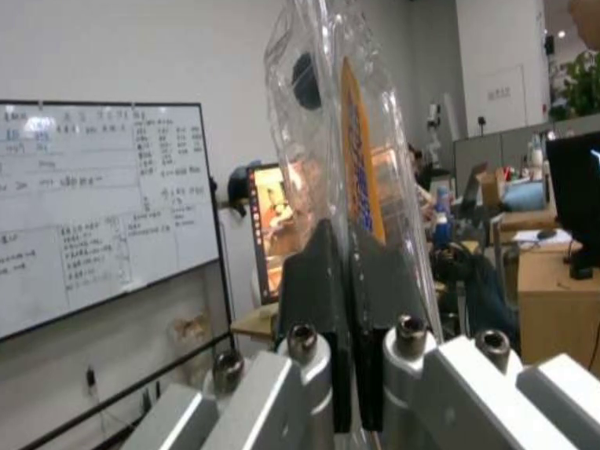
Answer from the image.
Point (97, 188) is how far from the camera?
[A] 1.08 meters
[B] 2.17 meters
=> B
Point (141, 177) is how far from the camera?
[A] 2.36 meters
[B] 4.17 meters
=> A
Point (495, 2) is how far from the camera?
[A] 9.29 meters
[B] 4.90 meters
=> B
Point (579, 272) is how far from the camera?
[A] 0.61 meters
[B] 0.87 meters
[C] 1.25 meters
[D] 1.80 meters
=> C
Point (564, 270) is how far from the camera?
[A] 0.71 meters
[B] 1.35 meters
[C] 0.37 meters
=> B
